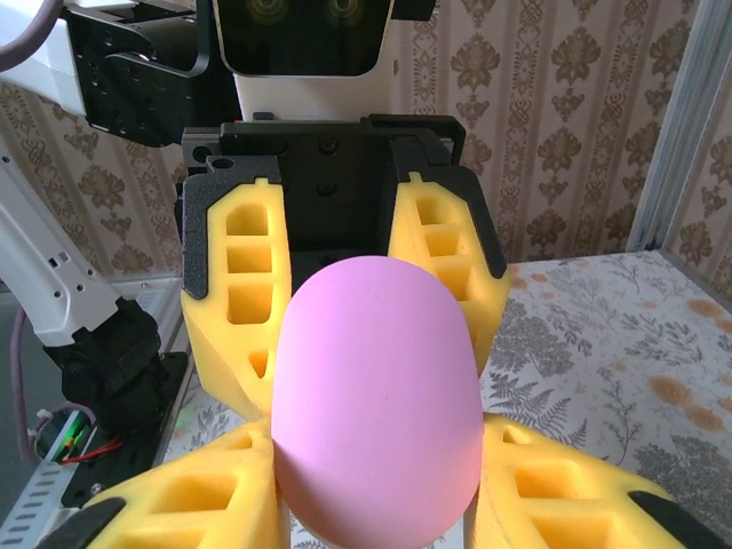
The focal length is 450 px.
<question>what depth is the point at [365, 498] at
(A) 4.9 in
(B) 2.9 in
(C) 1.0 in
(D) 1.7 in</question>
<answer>B</answer>
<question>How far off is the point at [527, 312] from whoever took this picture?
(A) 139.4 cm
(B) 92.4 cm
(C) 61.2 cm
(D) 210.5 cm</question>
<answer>C</answer>
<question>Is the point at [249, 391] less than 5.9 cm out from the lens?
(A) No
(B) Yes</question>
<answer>A</answer>
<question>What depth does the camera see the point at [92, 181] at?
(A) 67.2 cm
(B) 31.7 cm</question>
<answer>A</answer>
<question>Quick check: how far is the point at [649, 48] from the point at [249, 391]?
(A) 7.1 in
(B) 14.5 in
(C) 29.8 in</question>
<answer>C</answer>
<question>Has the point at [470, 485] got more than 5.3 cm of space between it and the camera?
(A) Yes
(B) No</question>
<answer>A</answer>
